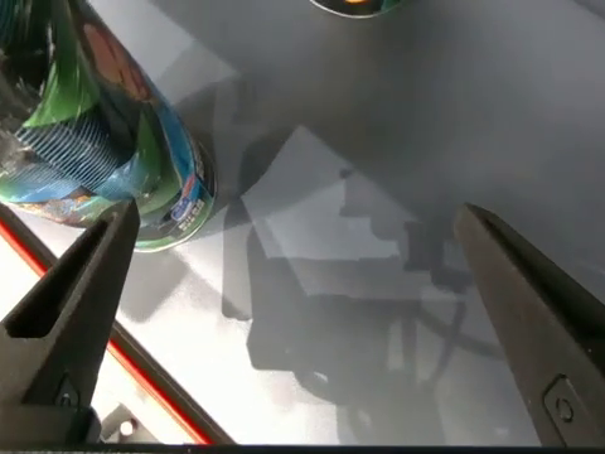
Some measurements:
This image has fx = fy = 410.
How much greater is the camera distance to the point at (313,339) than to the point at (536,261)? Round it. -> Depth difference is 4 in.
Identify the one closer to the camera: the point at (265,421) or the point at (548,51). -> It looks like the point at (265,421) is nearer.
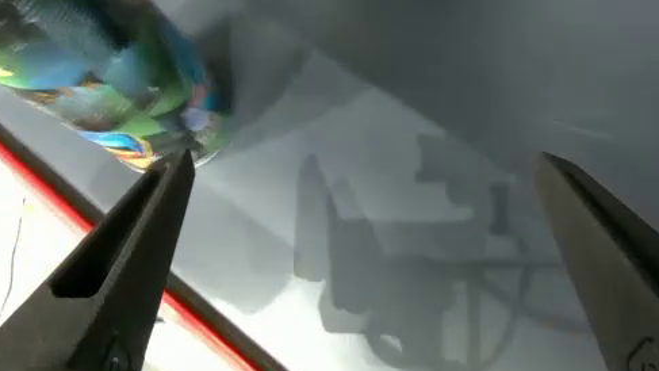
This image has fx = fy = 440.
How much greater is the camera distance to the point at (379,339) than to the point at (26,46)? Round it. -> Depth difference is 4 in.
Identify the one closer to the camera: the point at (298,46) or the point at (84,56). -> It looks like the point at (84,56) is nearer.
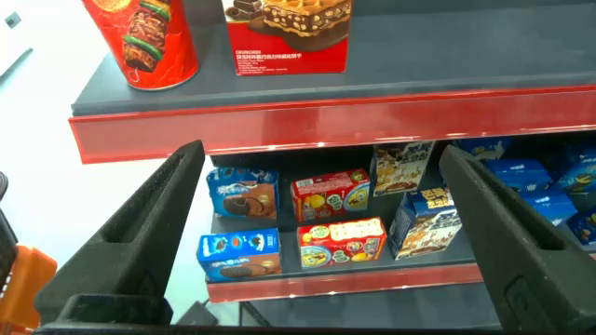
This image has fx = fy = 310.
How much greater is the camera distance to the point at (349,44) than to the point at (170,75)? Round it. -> Depth difference is 2 in.
